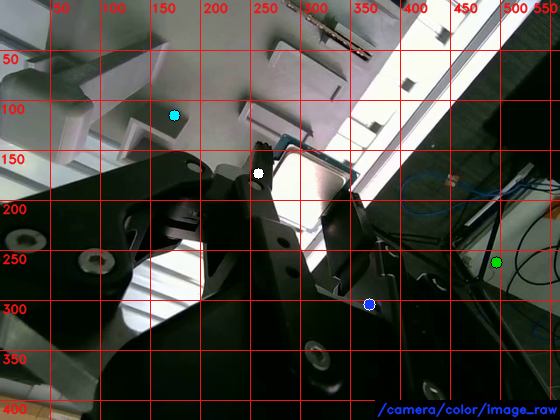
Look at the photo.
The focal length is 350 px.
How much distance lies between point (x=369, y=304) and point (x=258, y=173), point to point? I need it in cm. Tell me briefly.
The distance from point (x=369, y=304) to point (x=258, y=173) is 5.7 centimetres.

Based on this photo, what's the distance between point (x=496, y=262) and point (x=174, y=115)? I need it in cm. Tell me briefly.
Point (x=496, y=262) and point (x=174, y=115) are 142.5 centimetres apart.

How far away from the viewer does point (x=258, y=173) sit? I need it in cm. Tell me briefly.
Point (x=258, y=173) sits 12.3 centimetres from the camera.

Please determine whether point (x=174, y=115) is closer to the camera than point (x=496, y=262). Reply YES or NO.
YES.

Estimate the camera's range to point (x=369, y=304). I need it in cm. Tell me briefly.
In camera coordinates, point (x=369, y=304) has a depth of 10.1 centimetres.

